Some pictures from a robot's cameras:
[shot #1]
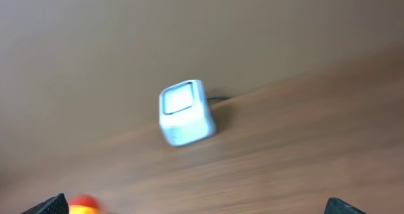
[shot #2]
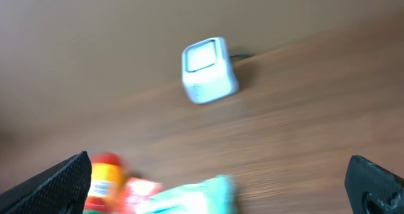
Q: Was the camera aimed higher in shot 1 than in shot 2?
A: Yes
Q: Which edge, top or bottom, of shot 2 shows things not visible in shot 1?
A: Bottom
